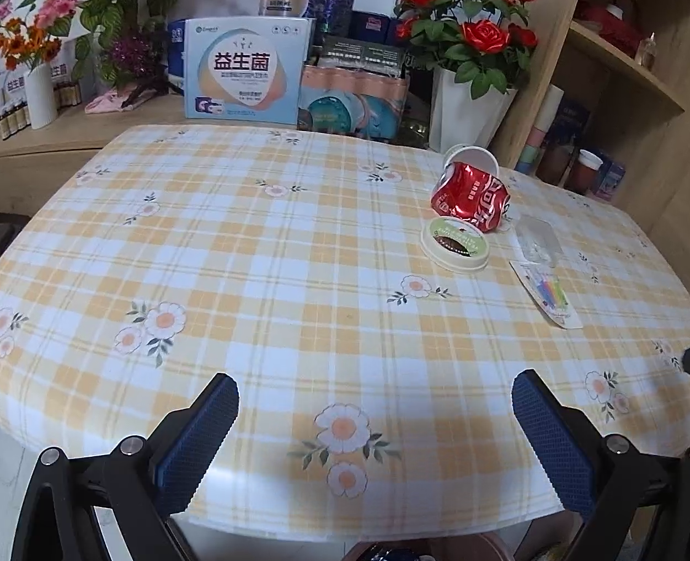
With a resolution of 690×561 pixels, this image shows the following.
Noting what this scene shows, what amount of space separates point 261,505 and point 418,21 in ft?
2.241

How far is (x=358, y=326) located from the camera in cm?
29.3

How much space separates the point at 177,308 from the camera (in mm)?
275

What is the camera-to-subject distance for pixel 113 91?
71.7 cm

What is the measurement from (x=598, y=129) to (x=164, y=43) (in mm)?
1299

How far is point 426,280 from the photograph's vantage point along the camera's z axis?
346mm

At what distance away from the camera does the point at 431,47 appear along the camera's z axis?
20.51 inches

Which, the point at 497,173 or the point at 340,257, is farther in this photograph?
the point at 497,173

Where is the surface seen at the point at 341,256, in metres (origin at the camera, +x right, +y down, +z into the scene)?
(-0.004, -0.025, 0.351)

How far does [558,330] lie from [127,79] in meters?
1.124

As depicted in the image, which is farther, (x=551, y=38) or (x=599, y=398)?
(x=551, y=38)

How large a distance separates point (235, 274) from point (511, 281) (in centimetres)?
30.6

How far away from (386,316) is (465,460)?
0.472 feet

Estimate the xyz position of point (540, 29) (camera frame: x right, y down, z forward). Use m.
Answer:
(0.374, -0.499, 0.447)

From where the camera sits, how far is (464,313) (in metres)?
0.320

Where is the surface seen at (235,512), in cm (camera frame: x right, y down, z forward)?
(-7.7, 15.4, 18.0)

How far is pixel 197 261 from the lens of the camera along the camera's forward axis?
0.317m

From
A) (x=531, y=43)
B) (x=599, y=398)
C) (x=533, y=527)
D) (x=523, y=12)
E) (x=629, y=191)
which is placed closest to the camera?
(x=599, y=398)

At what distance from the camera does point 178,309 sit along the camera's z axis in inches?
10.77

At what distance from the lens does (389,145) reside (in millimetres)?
583

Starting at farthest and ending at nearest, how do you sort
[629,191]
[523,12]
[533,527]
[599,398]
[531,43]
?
1. [629,191]
2. [533,527]
3. [531,43]
4. [523,12]
5. [599,398]

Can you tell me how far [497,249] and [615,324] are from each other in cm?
20.0

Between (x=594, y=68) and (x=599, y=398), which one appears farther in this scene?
(x=594, y=68)
